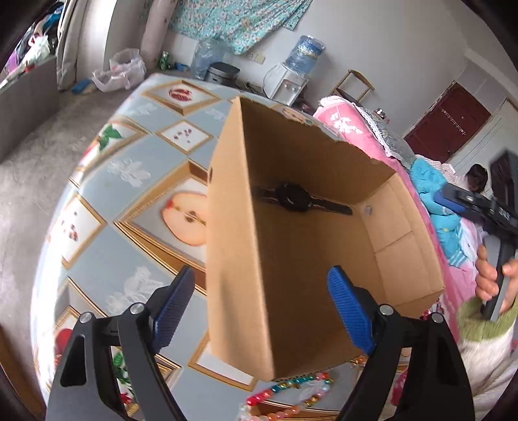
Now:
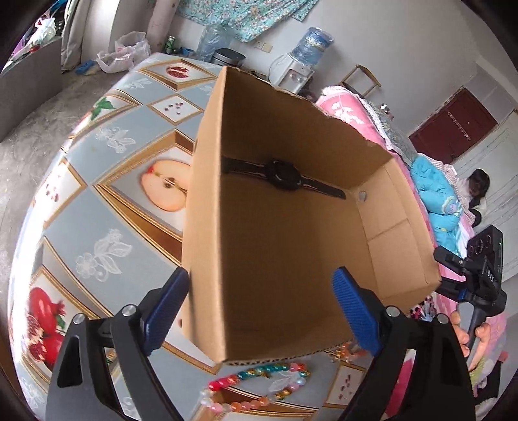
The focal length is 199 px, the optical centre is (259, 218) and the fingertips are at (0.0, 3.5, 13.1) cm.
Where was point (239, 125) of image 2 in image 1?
[256, 156]
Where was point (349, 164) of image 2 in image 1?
[355, 182]
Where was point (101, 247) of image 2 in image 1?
[132, 286]
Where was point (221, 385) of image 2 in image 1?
[257, 400]
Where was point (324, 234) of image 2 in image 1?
[337, 253]
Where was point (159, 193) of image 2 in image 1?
[182, 228]
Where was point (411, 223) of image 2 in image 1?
[415, 234]
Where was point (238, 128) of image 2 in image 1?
[254, 158]
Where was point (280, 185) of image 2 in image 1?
[292, 208]
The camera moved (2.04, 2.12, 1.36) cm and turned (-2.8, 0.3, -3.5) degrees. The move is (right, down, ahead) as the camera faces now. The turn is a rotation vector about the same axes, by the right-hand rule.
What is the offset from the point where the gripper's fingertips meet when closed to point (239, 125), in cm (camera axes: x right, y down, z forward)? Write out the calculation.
In image 1: (256, 156)
Lens distortion: too large to triangulate
Depth by eye ≈ 20.7 cm
Right of the camera ≈ -2.2 cm
Down from the camera ≈ -10.5 cm
From the fingertips = (right, down, depth) − fingertips = (-2.2, -10.5, 20.7) − (0.0, 3.5, 13.1) = (-2.2, -14.0, 7.6) cm
Would closing now pinch that exact spot? no
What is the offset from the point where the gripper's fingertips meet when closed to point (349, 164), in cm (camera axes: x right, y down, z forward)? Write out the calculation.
In image 1: (355, 182)
Lens distortion: too large to triangulate
Depth by eye ≈ 28.9 cm
Right of the camera ≈ 14.4 cm
Down from the camera ≈ -8.7 cm
From the fingertips = (right, down, depth) − fingertips = (14.4, -8.7, 28.9) − (0.0, 3.5, 13.1) = (14.4, -12.2, 15.8) cm
Would closing now pinch that exact spot? no
